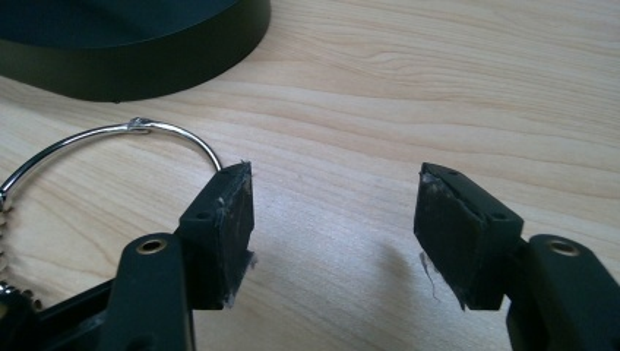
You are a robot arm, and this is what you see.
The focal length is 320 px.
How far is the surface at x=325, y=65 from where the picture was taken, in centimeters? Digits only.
17.8
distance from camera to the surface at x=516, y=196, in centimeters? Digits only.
13.3
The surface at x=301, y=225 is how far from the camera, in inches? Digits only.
4.9
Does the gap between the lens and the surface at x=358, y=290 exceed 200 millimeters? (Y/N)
N
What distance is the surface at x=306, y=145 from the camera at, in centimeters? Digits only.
14.7
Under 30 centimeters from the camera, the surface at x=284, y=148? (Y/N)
Y
